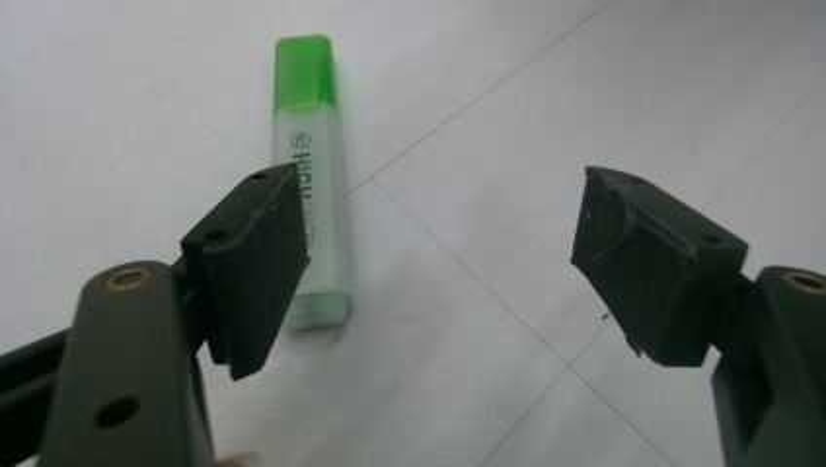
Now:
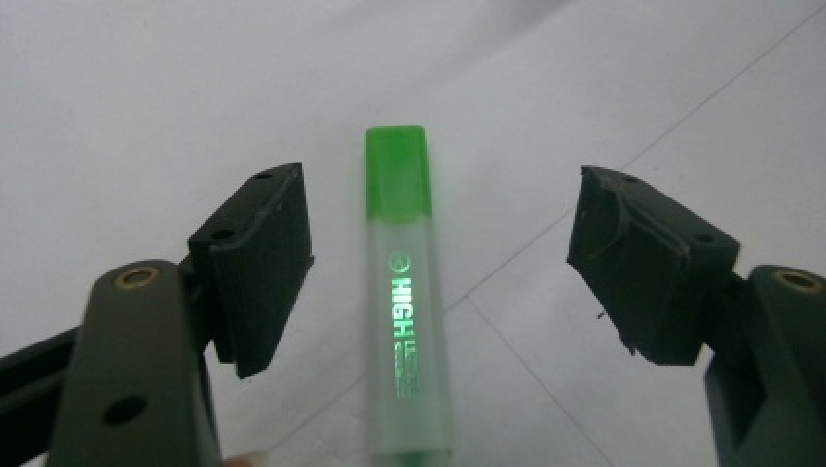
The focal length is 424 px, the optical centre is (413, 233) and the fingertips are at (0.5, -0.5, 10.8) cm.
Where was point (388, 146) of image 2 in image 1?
[295, 52]
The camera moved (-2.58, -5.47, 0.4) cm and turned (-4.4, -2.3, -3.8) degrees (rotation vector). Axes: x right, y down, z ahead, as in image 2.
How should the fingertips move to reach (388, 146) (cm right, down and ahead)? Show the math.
Match in image 1: (295, 52)
Lens distortion: small
Without the rotation = (295, 52) rotated by (4.4, 2.3, 3.8) degrees = (323, 7)
Parallax in y = 7 - 146 = -139 px
Pixels from centre = 7 - 233 = -226 px
Depth = (focal length × move down - pixels from centre × move ahead) / parallax = (424 × (-5.47) - (-226) × 0.4) / (-139) = (-2319.28 - (-90.4)) / (-139) = -2228.88 / (-139) = 16.0 cm
Right of the camera = (x - centre x) × depth / focal length = (388 - 413) × 16.0 / 424 = -0.9 cm
Down from the camera = (y - centre y) × depth / focal length = (146 - 233) × 16.0 / 424 = -3.3 cm
Offset = (right, down, depth) - fingertips = (-0.9, -3.3, 16.0) - (0.5, -0.5, 10.8) = (-1.4, -2.8, 5.2) cm
Between the fingers? no
